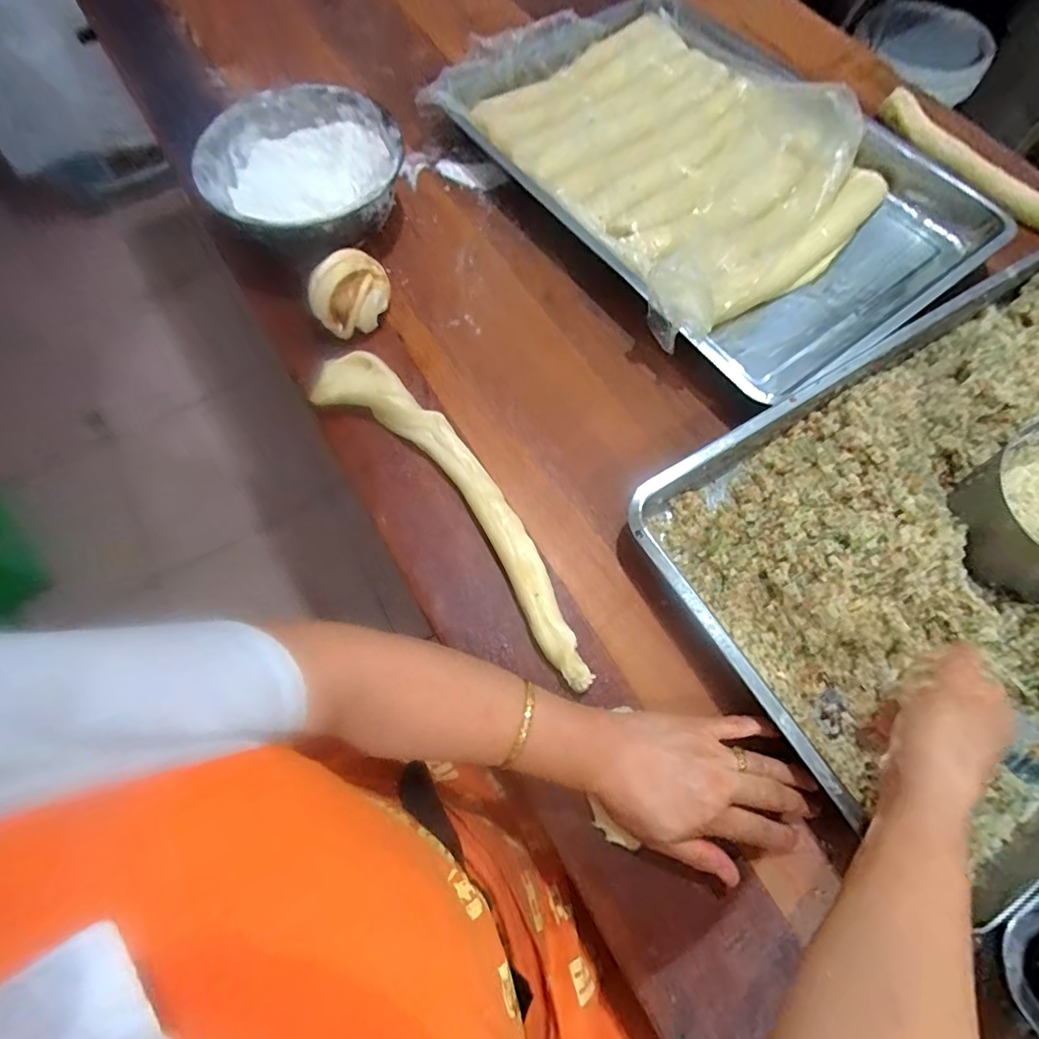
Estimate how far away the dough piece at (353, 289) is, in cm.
58.8
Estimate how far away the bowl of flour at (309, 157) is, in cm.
67.8
